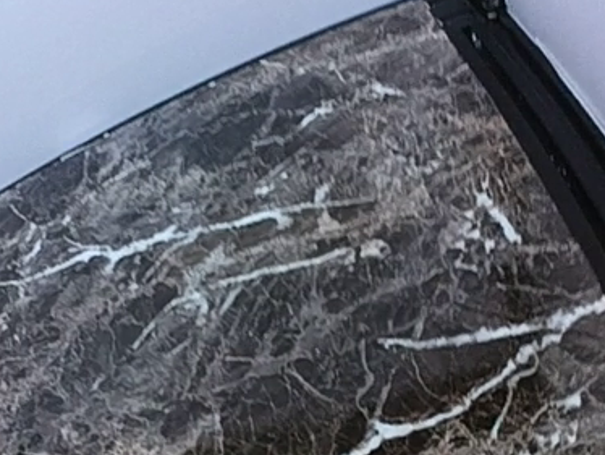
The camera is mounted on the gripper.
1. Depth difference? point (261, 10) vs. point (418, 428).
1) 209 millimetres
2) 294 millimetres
1
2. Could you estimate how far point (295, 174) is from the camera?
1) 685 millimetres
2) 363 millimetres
2
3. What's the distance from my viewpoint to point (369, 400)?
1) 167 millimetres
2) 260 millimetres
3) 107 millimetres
2
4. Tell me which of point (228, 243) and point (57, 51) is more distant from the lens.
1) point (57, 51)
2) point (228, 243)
1
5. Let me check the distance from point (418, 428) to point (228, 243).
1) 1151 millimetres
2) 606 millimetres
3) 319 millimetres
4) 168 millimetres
4
